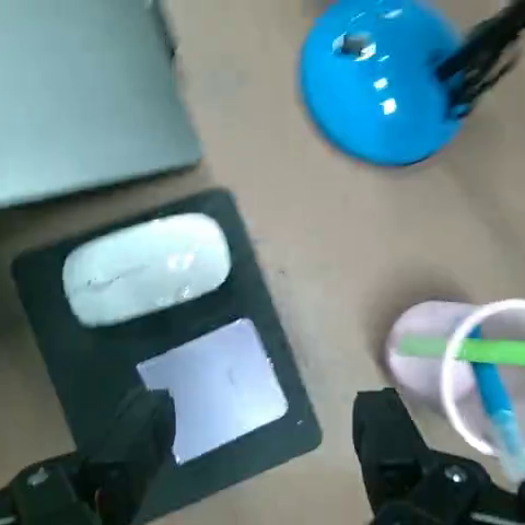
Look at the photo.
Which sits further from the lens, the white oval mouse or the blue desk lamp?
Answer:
The blue desk lamp, I'd say.
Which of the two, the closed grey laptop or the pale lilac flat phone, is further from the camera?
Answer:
The pale lilac flat phone is the more distant one.
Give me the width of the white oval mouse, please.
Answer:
roughly 2.2 inches
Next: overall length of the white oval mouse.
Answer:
I'd guess 4.2 inches.
